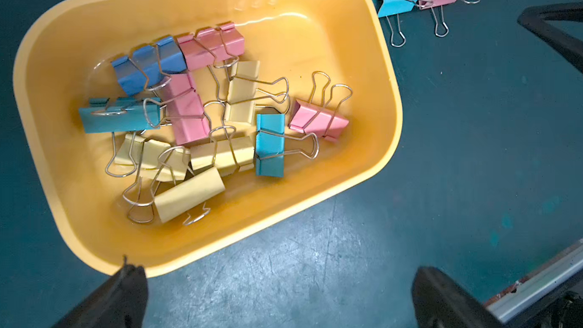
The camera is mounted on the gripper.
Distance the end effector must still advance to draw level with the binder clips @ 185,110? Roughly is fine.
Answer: 14 cm from the fingertips.
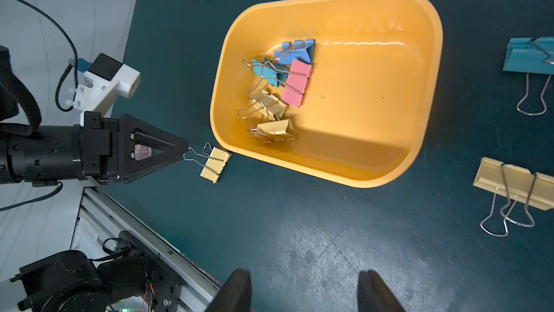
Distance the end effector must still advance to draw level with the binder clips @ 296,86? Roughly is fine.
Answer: 24 cm from the fingertips.
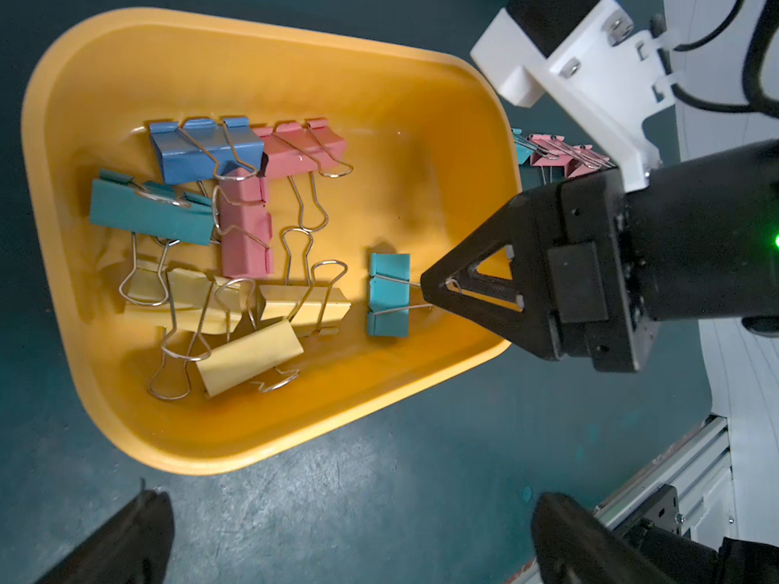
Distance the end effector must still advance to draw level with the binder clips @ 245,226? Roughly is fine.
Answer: 13 cm from the fingertips.
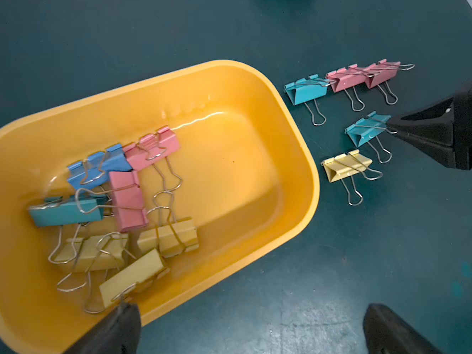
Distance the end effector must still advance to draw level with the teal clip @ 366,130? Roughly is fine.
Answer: 22 cm from the fingertips.
